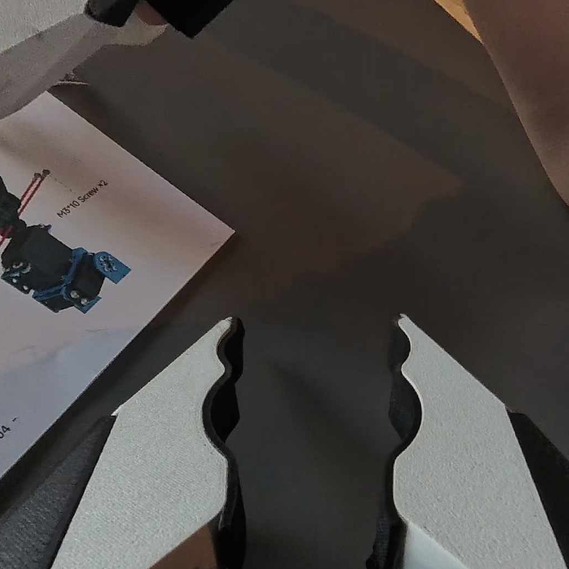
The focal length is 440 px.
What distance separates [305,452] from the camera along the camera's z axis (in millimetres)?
147

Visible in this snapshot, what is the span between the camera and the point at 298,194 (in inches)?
8.19

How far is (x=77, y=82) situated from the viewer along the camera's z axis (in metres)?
0.200

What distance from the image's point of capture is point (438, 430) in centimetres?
8.2

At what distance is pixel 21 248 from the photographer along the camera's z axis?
0.511 feet

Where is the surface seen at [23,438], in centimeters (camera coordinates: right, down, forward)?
(-7.3, 4.5, 12.6)

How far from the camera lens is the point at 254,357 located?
0.527 feet

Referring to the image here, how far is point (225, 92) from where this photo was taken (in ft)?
0.739

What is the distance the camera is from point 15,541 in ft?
0.216

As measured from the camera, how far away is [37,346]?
0.462ft

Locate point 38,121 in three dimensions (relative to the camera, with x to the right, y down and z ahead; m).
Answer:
(-0.088, -0.056, 0.184)
